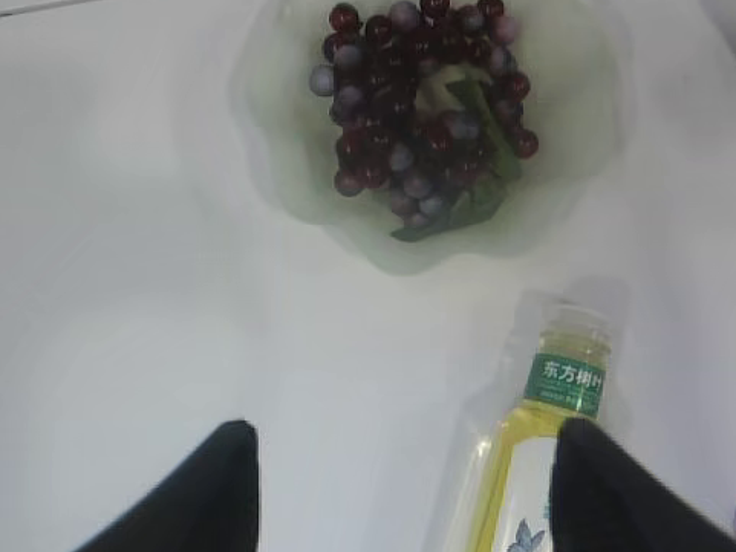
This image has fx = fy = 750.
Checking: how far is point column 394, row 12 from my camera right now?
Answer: 45.4 centimeters
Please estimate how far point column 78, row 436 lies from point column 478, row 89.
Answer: 32.3 centimeters
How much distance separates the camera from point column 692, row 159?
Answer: 48.4 centimeters
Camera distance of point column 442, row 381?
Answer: 46.1 centimeters
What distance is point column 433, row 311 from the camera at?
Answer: 47.1 centimeters
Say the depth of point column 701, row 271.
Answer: 46.7 centimeters
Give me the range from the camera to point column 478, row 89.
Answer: 46.1 centimeters
